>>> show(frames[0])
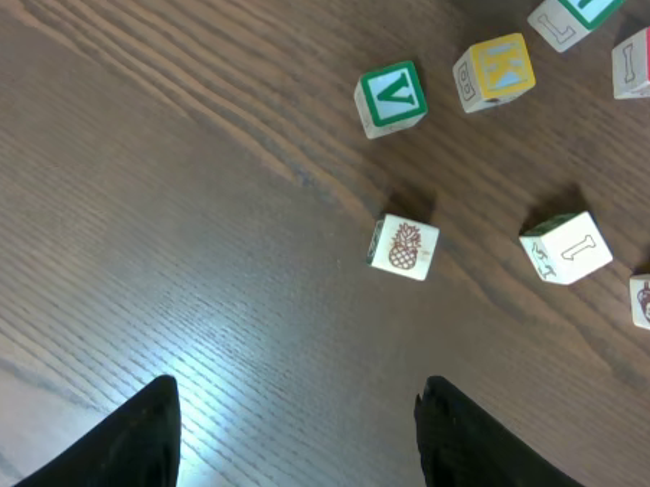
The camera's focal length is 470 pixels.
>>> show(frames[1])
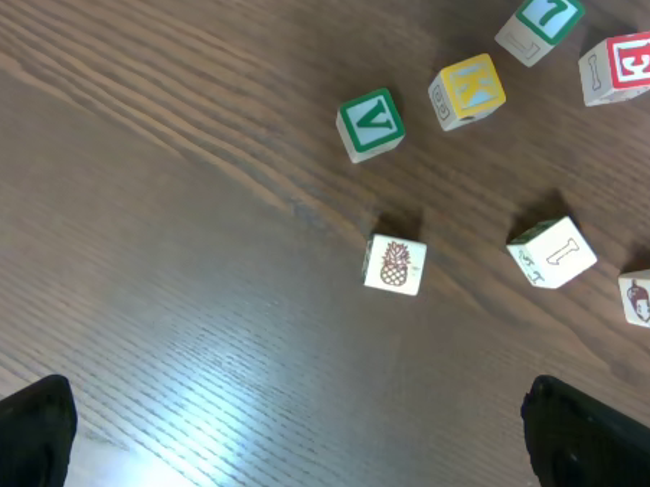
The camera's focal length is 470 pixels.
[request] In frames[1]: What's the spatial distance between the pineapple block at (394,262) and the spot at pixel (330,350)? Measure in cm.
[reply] About 7.2 centimetres.
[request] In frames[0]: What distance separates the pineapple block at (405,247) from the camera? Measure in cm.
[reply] About 25.5 centimetres.
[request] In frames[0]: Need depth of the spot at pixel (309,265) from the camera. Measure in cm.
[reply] About 28.4 centimetres.
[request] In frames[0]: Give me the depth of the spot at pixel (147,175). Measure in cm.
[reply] About 27.9 centimetres.
